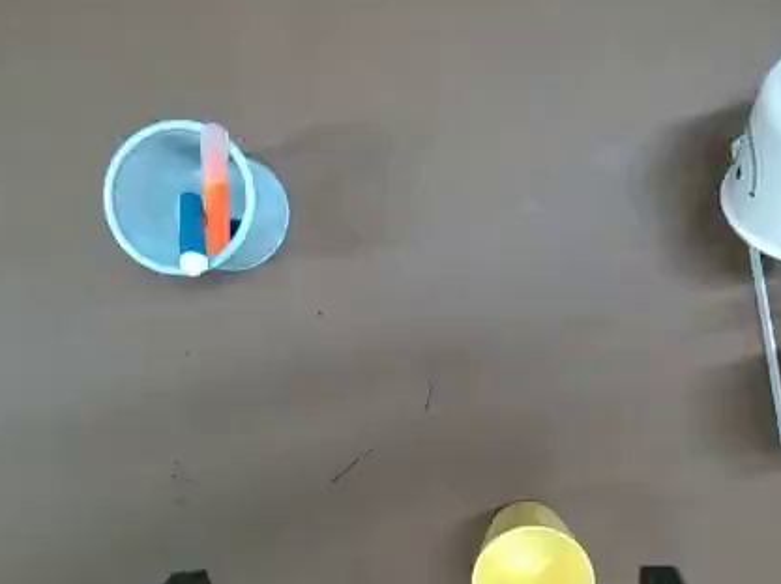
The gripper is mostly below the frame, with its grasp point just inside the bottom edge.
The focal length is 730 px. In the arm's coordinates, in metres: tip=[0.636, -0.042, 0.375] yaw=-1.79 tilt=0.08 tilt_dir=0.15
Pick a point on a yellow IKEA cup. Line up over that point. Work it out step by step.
Yellow IKEA cup: at (534, 575)
Spot straight below the gripper: (476, 370)
Offset right in the image ≈ 0.038 m
Offset up in the image ≈ -0.135 m
Image right, in the arm's axes = (cos(yaw), sin(yaw)) = (cos(-1.79), sin(-1.79)) = (-0.217, -0.976)
Image up, in the arm's axes = (-sin(yaw), cos(yaw)) = (0.976, -0.217)
Move = offset right × image right + offset up × image up = 0.038 × (-0.217, -0.976) + (-0.135) × (0.976, -0.217) = (-0.140, -0.008) m
Goal = tip + move = (0.636, -0.042) + (-0.140, -0.008) = (0.496, -0.050) m
Length of the move = √((-0.140)² + (-0.008)²) = 0.140 m
Lined up before moving (within 0.02 m)? 0.140 ≥ 0.02, so no
